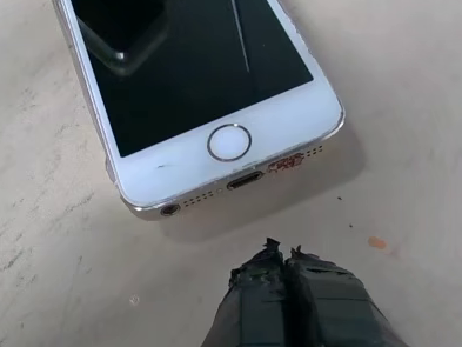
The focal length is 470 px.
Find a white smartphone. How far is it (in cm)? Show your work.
Position in the image: (209, 95)
Opposite edges: (85, 91), (293, 24)
Apparent span = √((293 - 85)² + (91 - 24)²) = 219 px
Actual span ≈ 5.7 cm
Depth = focal length · actual span / apparent span = 470 · 5.7 / 219 = 12.2 cm
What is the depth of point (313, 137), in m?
0.11
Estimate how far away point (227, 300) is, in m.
0.08
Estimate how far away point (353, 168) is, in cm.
11.9
